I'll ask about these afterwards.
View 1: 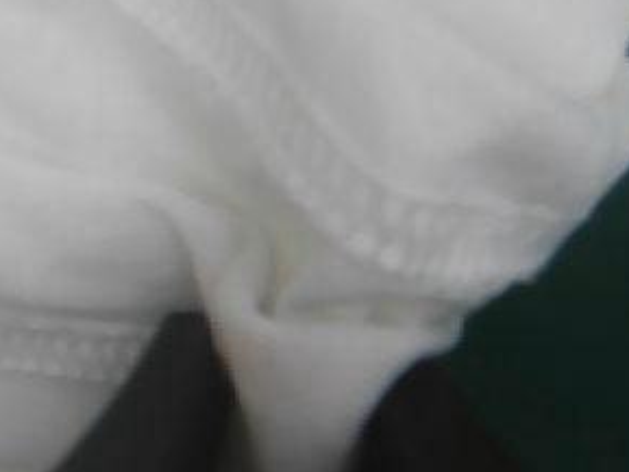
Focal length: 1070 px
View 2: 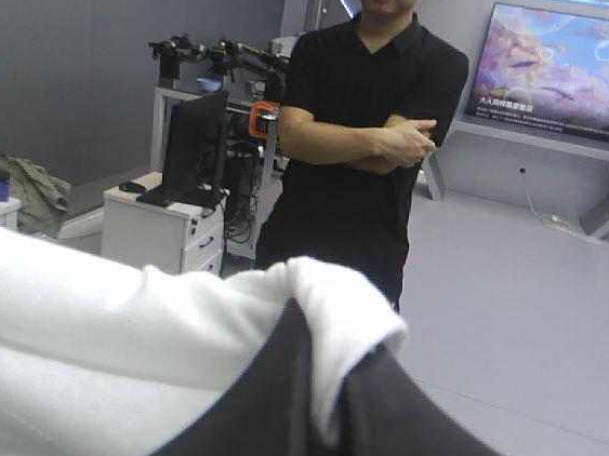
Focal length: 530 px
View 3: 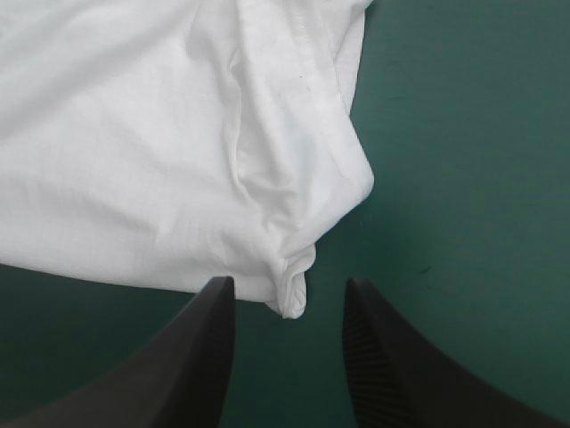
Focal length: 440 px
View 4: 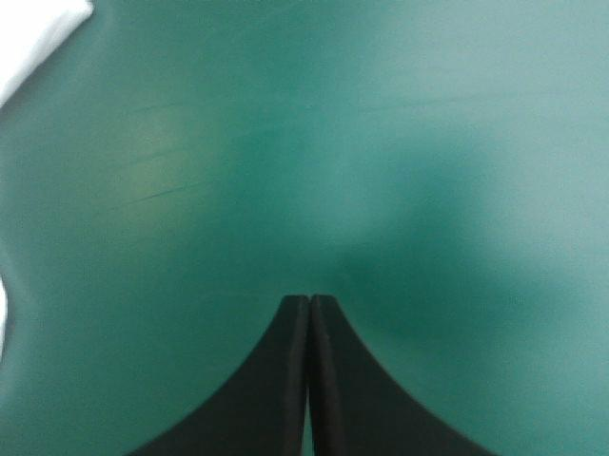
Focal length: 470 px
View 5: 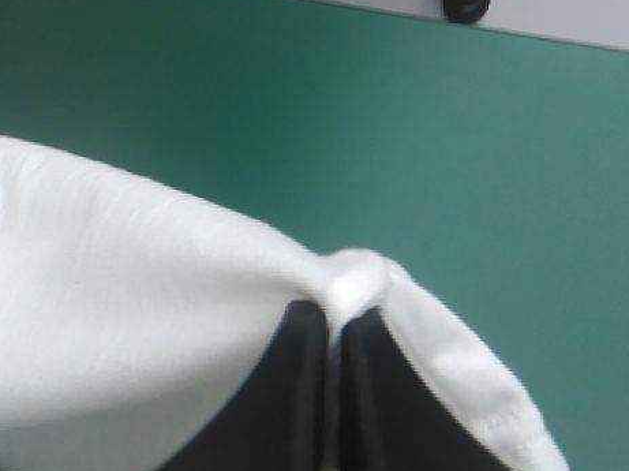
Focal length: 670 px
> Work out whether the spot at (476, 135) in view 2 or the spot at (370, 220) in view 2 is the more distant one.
the spot at (476, 135) in view 2
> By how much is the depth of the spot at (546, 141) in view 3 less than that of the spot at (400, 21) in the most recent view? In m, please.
0.324 m
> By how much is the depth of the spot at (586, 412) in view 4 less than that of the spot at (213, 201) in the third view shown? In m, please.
0.136 m
